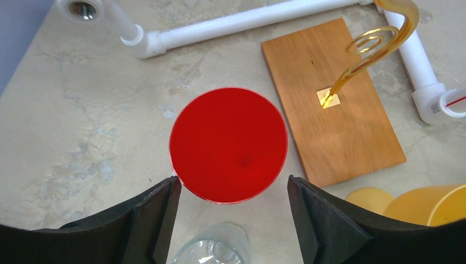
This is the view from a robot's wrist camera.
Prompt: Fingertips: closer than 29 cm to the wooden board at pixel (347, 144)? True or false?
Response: True

